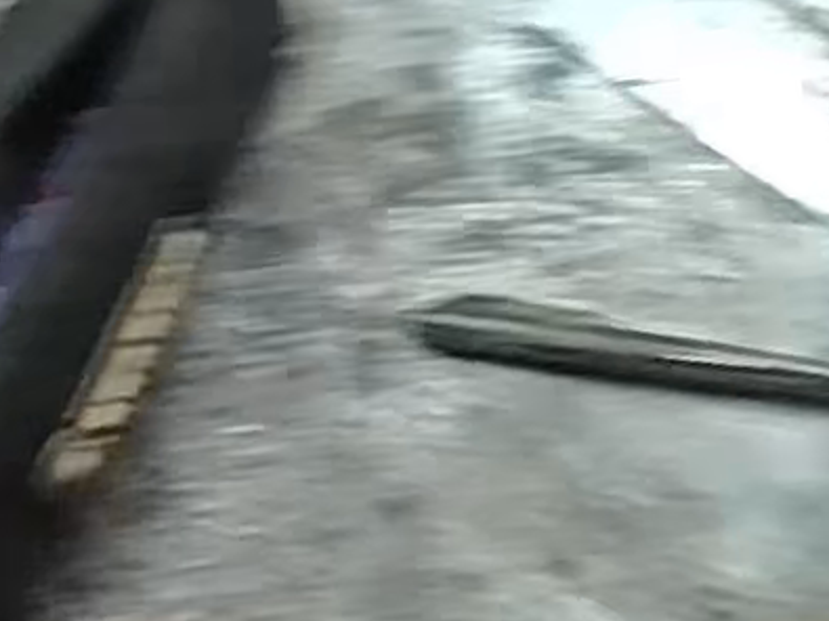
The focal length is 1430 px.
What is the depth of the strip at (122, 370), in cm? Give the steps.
Edges: (199, 218), (60, 491)
Actual span ≈ 7.1 cm
Span in the image = sqrt((199 - 60)^2 + (491 - 218)^2) = 306 px
Distance = focal length * actual span / span in the image = 1430 * 7.1 / 306 = 33.2 cm
